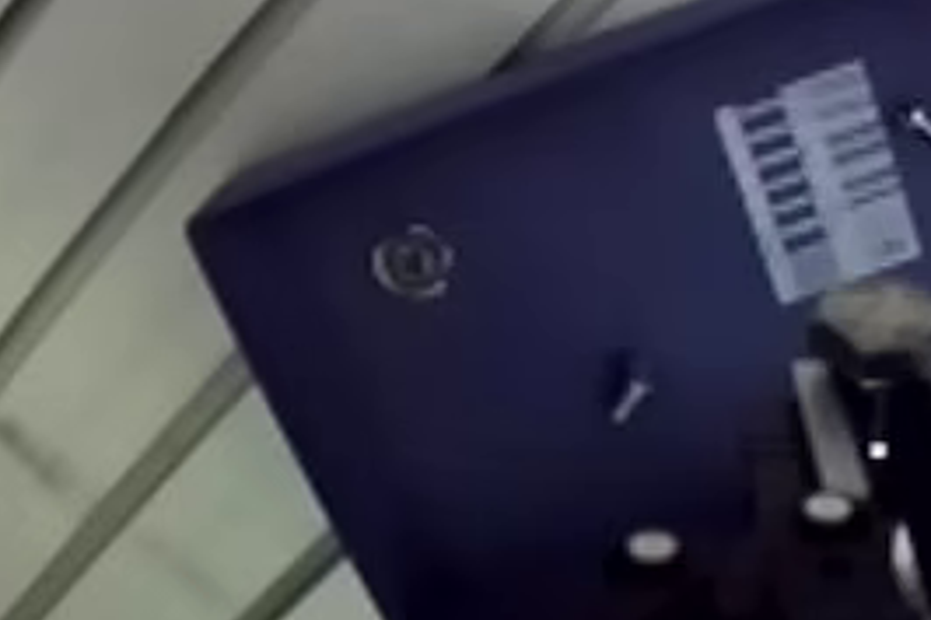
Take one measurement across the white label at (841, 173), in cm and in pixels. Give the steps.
Actual span ≈ 3.6 cm
Edges: (747, 206), (893, 156)
Apparent span = sqrt((893 - 747)^2 + (206 - 156)^2) = 154 px
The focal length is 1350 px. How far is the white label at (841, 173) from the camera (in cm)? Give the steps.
Depth = focal length * actual span / apparent span = 1350 * 3.6 / 154 = 31.6 cm
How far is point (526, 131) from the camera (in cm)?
30.4
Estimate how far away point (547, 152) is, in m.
0.31
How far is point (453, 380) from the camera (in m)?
0.32
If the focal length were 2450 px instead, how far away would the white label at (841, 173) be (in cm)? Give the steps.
Depth = focal length * actual span / apparent span = 2450 * 3.6 / 154 = 57.3 cm
